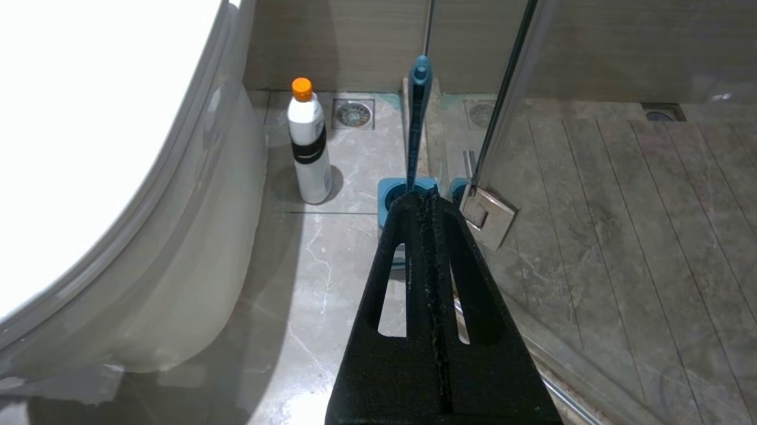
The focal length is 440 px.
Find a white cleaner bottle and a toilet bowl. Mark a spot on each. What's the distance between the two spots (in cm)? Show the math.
White cleaner bottle: at (303, 111), depth ≈ 68.1 cm
Toilet bowl: at (100, 230), depth ≈ 33.9 cm
Offset across the image ≈ 20.8 cm
Depth offset = 68.1 − 33.9 = 34.2 cm
Straight-line distance = √(offset across the image² + depth offset²) = √(20.8² + 34.2²) = 40.0 cm
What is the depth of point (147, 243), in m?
0.395
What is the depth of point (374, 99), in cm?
98.9
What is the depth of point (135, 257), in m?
0.383
